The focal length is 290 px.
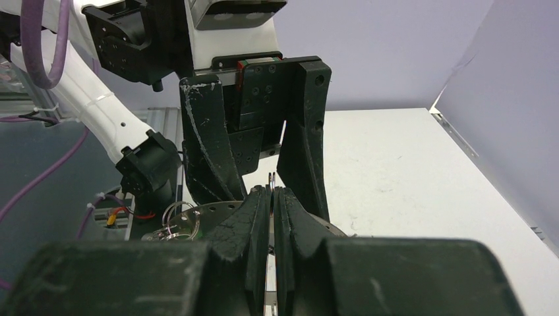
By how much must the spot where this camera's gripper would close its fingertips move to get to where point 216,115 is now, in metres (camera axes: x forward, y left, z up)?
(0.013, 0.032, 0.042)

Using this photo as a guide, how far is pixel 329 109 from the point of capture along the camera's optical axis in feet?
2.73

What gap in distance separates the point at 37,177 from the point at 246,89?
0.58m

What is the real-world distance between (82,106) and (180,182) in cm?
22.9

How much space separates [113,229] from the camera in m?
0.49

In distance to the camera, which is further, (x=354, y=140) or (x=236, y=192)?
(x=354, y=140)

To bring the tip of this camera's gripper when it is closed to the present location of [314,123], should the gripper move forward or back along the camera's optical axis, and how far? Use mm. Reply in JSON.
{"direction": "forward", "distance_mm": 49}

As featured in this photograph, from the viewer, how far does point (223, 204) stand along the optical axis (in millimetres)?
175

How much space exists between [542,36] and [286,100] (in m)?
0.69

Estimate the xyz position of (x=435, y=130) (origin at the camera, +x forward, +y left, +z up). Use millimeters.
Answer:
(802, -445, 78)

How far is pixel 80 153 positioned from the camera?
599mm

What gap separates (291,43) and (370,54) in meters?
0.21

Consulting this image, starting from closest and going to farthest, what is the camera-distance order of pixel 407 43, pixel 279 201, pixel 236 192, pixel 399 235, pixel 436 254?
pixel 436 254 < pixel 279 201 < pixel 236 192 < pixel 399 235 < pixel 407 43

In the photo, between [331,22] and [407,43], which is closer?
[331,22]

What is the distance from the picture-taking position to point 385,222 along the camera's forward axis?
56.3 centimetres

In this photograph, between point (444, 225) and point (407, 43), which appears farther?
point (407, 43)

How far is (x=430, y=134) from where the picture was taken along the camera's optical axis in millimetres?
782

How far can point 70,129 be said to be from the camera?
64.4 cm

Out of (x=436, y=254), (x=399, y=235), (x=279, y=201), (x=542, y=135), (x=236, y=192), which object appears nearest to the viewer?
(x=436, y=254)

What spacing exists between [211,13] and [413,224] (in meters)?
0.56

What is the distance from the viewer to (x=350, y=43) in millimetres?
686

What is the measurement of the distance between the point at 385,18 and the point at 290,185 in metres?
0.60

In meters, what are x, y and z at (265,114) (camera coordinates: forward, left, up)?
(0.202, 0.008, 0.031)

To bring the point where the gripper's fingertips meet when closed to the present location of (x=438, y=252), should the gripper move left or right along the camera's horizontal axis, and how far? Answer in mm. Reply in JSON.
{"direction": "right", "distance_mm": 22}

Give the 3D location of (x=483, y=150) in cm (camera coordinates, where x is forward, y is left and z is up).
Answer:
(74.3, -54.1, 1.9)

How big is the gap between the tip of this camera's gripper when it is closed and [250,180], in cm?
45.3

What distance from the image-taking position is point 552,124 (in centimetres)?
57.9
